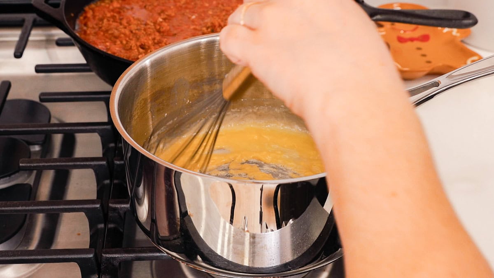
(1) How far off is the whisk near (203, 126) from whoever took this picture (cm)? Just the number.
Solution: 73.7
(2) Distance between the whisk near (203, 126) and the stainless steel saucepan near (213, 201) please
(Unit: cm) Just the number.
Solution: 21.4
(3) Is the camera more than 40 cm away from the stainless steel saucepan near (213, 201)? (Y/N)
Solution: Y
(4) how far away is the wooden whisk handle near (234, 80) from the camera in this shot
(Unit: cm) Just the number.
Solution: 64.2
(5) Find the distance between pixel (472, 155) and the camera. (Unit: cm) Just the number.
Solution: 76.8
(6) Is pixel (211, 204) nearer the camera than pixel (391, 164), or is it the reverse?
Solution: pixel (391, 164)
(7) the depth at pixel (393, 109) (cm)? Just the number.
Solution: 46.3
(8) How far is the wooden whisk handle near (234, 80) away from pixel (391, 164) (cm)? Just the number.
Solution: 22.7
